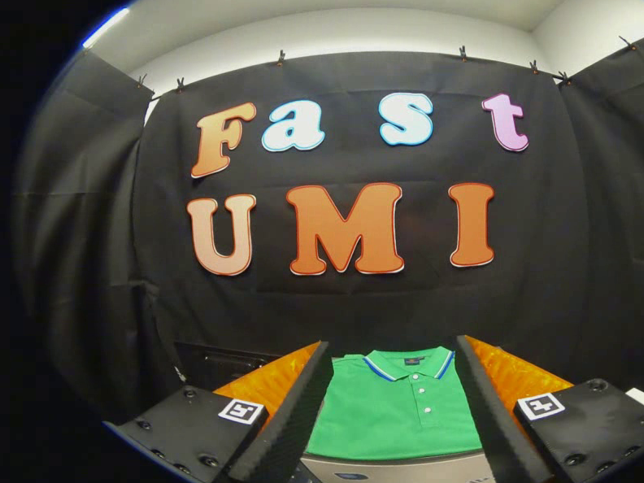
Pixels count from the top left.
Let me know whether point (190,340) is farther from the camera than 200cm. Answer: nope
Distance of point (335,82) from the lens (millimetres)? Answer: 817mm
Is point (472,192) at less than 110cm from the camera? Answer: yep
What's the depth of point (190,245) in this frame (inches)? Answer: 37.2in
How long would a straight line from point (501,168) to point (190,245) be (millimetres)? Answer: 1201mm
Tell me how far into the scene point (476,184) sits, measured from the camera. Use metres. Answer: 0.736m
